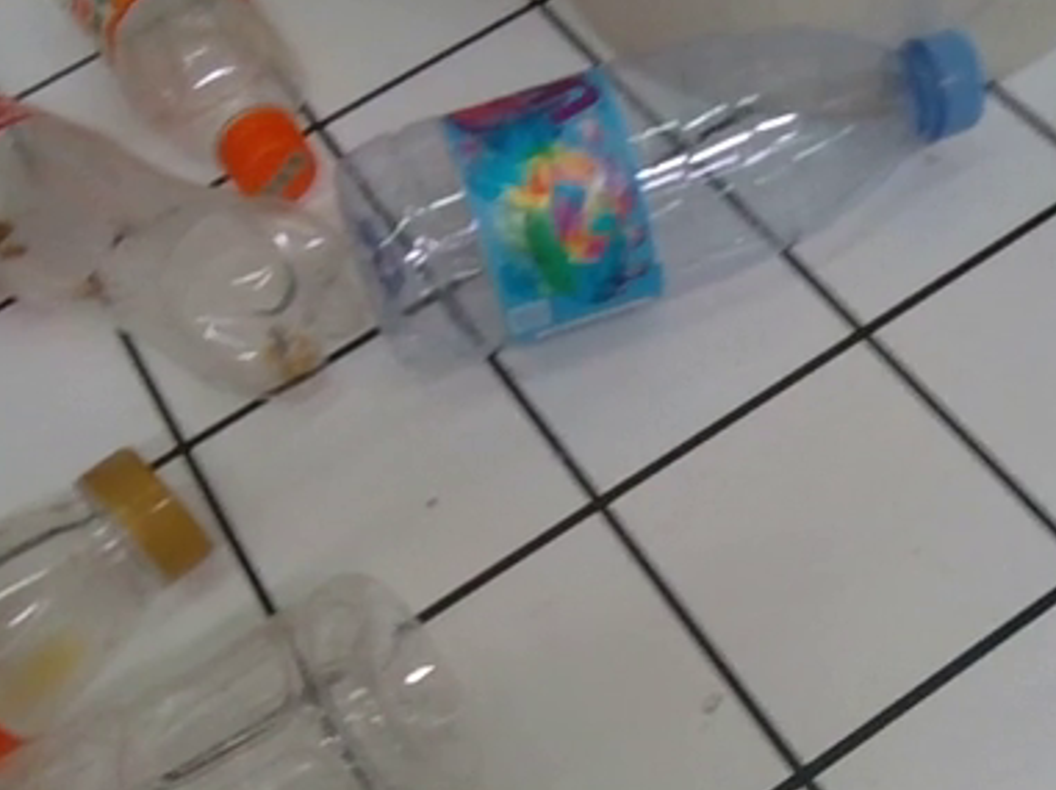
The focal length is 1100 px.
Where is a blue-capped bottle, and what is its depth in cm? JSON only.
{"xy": [544, 212], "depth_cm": 30.0}
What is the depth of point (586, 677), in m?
0.307
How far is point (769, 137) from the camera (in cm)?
32.5
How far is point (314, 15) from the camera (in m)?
0.441
